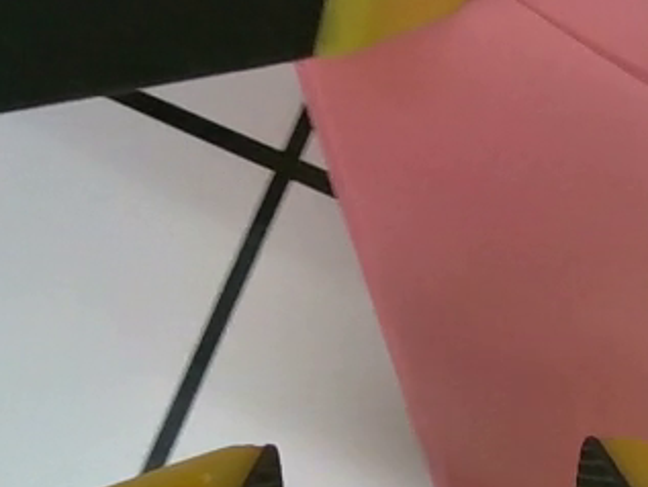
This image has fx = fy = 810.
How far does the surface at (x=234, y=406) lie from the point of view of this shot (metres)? 0.147
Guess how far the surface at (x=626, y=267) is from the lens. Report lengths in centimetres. 12.9
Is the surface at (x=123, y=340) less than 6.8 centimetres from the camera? no
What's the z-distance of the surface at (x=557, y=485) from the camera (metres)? 0.130
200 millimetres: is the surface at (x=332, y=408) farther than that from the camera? no
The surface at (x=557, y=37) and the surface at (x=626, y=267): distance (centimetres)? 4.1
